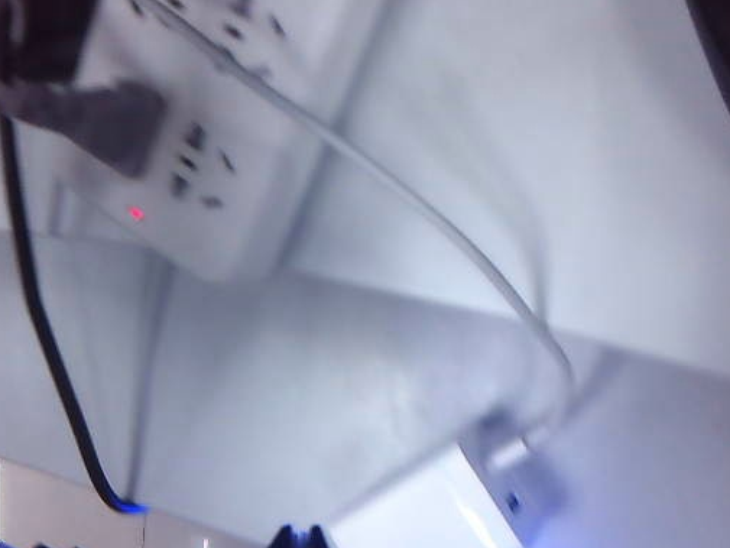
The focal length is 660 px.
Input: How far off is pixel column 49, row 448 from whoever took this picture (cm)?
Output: Approximately 37.4 cm.
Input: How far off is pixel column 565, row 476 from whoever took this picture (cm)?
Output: Approximately 24.7 cm.
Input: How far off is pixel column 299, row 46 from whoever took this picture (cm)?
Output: Approximately 18.9 cm.
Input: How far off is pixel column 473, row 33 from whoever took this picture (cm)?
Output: Approximately 19.4 cm.
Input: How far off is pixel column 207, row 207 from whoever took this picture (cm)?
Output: Approximately 20.5 cm.
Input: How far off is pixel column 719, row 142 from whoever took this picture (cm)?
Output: Approximately 16.9 cm.
